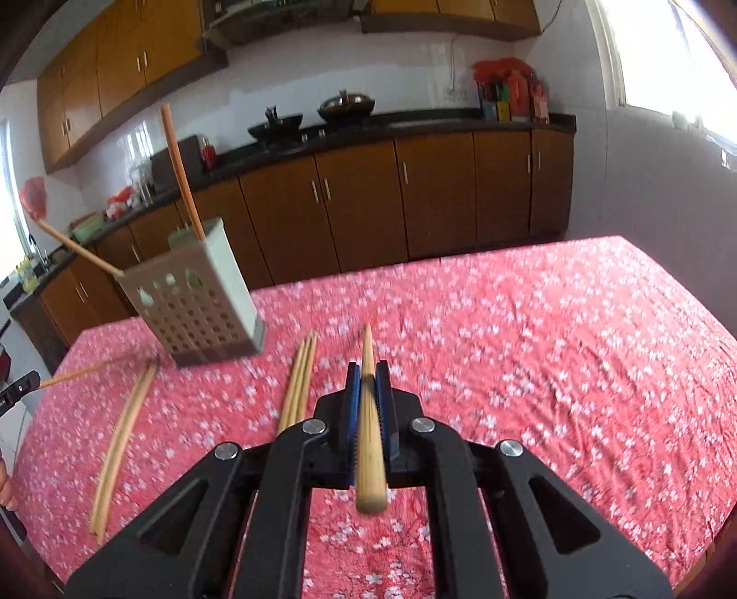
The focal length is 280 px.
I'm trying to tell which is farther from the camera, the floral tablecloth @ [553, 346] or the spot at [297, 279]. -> The spot at [297, 279] is further away.
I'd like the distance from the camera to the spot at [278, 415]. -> It's roughly 0.229 meters from the lens.
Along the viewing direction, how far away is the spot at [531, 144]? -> 1.214 meters, roughly.
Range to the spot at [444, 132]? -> I'd estimate 1.167 meters.
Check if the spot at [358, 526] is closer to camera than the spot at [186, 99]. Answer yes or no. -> yes
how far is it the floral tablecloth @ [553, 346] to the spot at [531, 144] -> Somewhere around 1.508 meters.
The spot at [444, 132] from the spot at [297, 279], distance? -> About 1.087 meters, straight-line.
